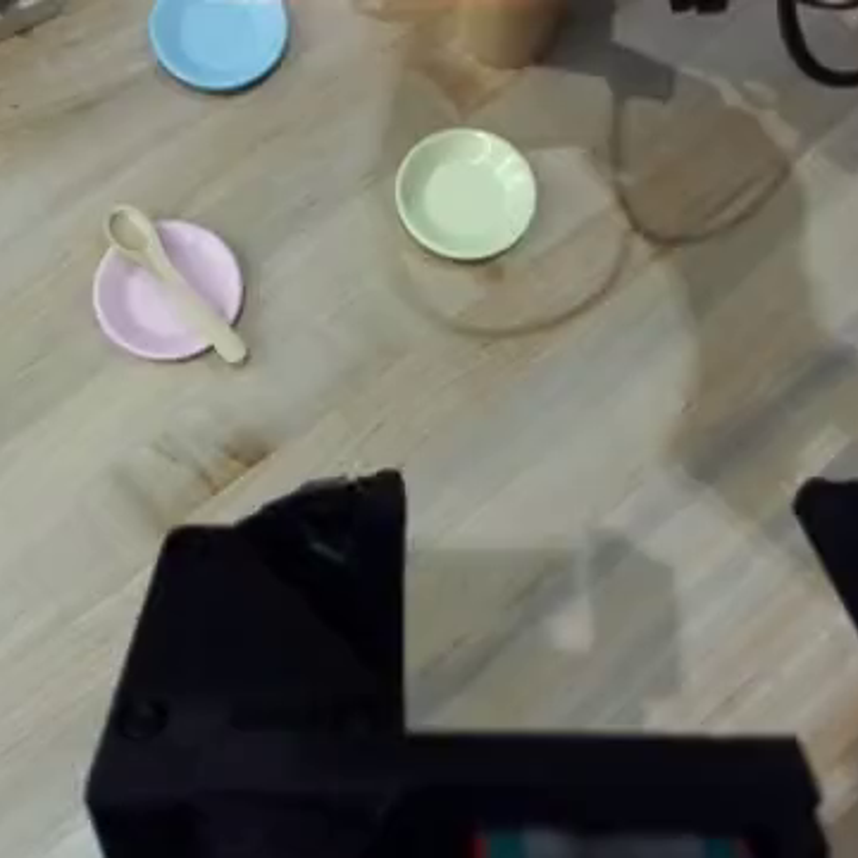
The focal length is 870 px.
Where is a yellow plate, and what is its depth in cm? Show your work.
Pixel: (465, 194)
Opposite edges: (394, 194), (537, 194)
Size in the image = 537 − 394 = 143 px
Actual size ≈ 8.1 cm
Depth = focal length × actual size / size in the image = 870 × 8.1 / 143 = 49.3 cm
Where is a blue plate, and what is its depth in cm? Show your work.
Pixel: (220, 39)
Opposite edges: (151, 46), (287, 46)
Size in the image = 287 − 151 = 136 px
Actual size ≈ 7.8 cm
Depth = focal length × actual size / size in the image = 870 × 7.8 / 136 = 49.9 cm
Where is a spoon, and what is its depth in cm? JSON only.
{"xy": [182, 282], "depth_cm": 47.2}
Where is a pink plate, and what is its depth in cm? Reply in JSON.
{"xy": [141, 315], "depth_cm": 47.1}
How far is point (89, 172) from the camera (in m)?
0.491
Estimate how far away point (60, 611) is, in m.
0.441
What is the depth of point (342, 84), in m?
0.510
